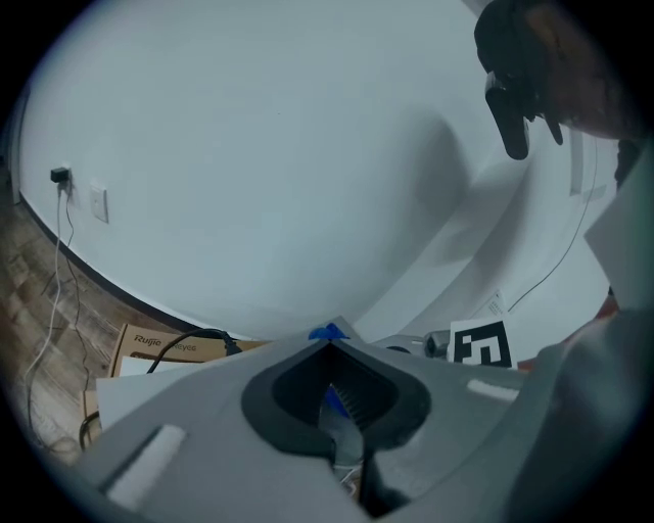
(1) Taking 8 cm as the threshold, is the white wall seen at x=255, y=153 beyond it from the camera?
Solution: yes
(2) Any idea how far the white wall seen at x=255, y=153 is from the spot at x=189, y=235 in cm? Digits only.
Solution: 21.6
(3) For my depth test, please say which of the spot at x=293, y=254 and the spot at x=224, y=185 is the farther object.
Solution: spot at x=293, y=254
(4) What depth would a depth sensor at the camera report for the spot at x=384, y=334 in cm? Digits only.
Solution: 36.4
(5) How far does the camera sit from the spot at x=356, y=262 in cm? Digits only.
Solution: 34.3
